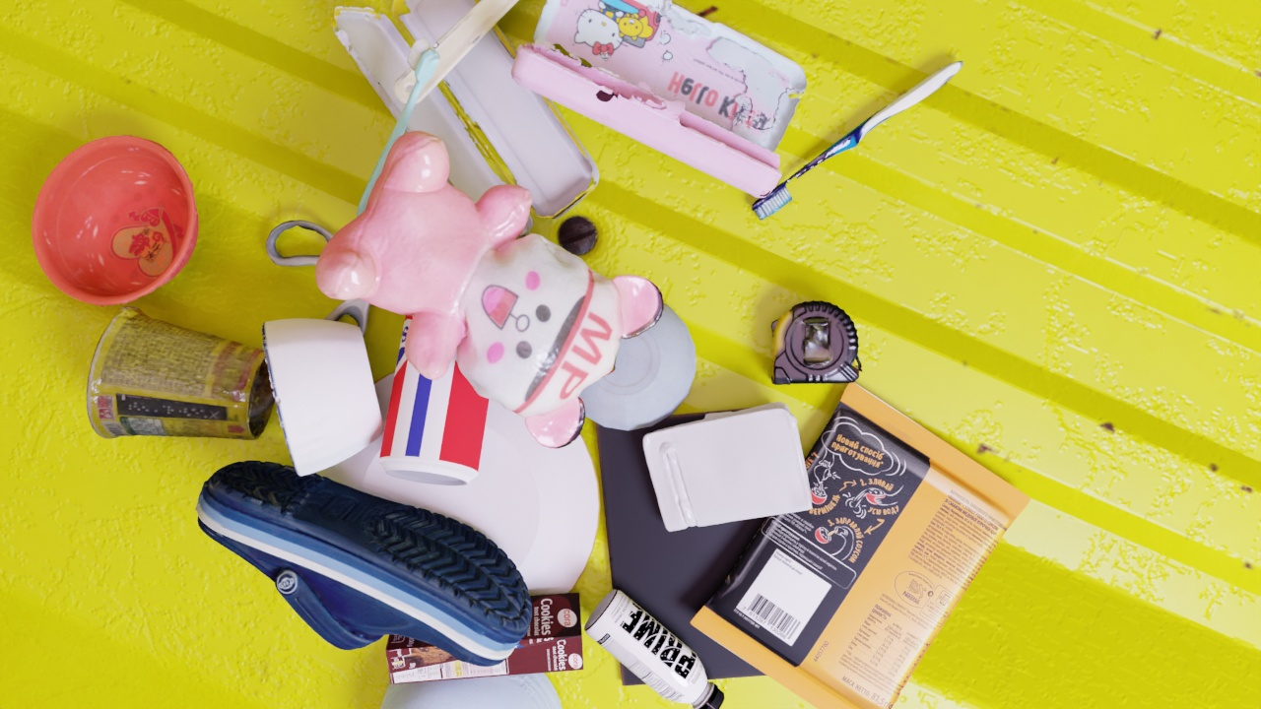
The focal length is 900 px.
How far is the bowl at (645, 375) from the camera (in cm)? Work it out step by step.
Opposite edges: (592, 421), (687, 327)
True span ≈ 10.0 cm
Span in pixels = sqrt((687 - 592)^2 + (421 - 327)^2) = 134 px
Depth = focal length * true span / span in pixels = 900 * 10.0 / 134 = 67.2 cm
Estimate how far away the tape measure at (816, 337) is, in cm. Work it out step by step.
Opposite edges: (774, 342), (858, 342)
True span ≈ 6.3 cm
Span in pixels = 858 - 774 = 84 px
Depth = focal length * true span / span in pixels = 900 * 6.3 / 84 = 67.5 cm
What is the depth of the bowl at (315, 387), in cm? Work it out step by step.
Opposite edges: (299, 318), (334, 466)
True span ≈ 11.1 cm
Span in pixels = sqrt((334 - 299)^2 + (466 - 318)^2) = 152 px
Depth = focal length * true span / span in pixels = 900 * 11.1 / 152 = 65.7 cm
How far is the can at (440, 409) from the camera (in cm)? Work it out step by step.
Opposite edges: (409, 321), (384, 470)
True span ≈ 11.0 cm
Span in pixels = sqrt((409 - 384)^2 + (470 - 321)^2) = 151 px
Depth = focal length * true span / span in pixels = 900 * 11.0 / 151 = 65.6 cm
